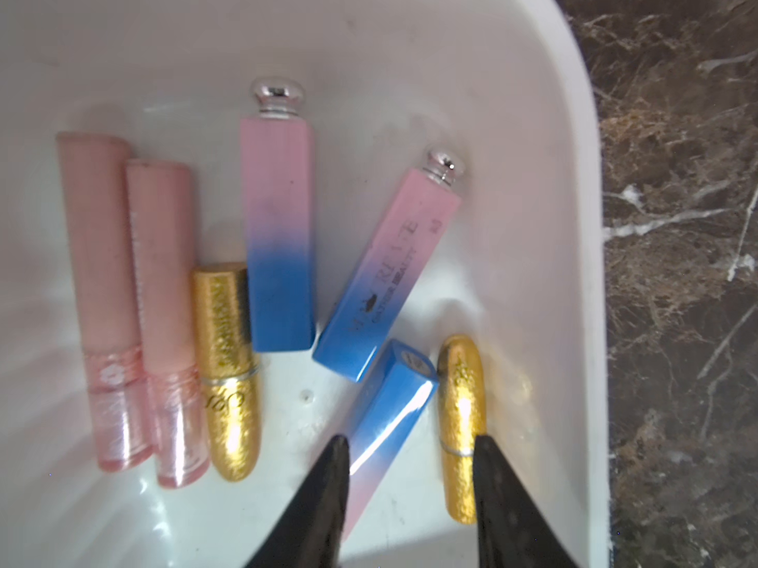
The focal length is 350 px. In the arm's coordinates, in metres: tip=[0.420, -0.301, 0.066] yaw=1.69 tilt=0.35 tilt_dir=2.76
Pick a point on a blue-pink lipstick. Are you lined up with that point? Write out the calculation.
Blue-pink lipstick: pixel (394, 415)
Going straight down, the gripper lands at: (398, 396)
Error right in the picture ≈ -0.002 m
Error up in the picture ≈ -0.007 m
Picture right, in the arm's axes = (cos(yaw), sin(yaw)) = (cos(1.69), sin(1.69)) = (-0.119, 0.993)
Picture up, in the arm's axes = (-sin(yaw), cos(yaw)) = (-0.993, -0.119)
Move = error right × picture right + error up × picture up = -0.002 × (-0.119, 0.993) + (-0.007) × (-0.993, -0.119) = (0.007, -0.001) m
Goal = tip + move = (0.420, -0.301) + (0.007, -0.001) = (0.427, -0.302) m
Length of the move = √(0.007² + (-0.001)²) = 0.007 m
Lined up (within 0.02 m)? 0.007 < 0.02, so yes
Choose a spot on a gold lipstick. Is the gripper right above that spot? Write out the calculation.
Gold lipstick: pixel (463, 431)
Going straight down, the gripper lands at: (398, 396)
Error right in the picture ≈ 0.024 m
Error up in the picture ≈ -0.016 m
Picture right, in the arm's axes = (cos(yaw), sin(yaw)) = (cos(1.69), sin(1.69)) = (-0.119, 0.993)
Picture up, in the arm's axes = (-sin(yaw), cos(yaw)) = (-0.993, -0.119)
Move = error right × picture right + error up × picture up = 0.024 × (-0.119, 0.993) + (-0.016) × (-0.993, -0.119) = (0.013, 0.026) m
Goal = tip + move = (0.420, -0.301) + (0.013, 0.026) = (0.433, -0.275) m
Length of the move = √(0.013² + 0.026²) = 0.029 m
Lined up (within 0.02 m)? 0.029 ≥ 0.02, so no
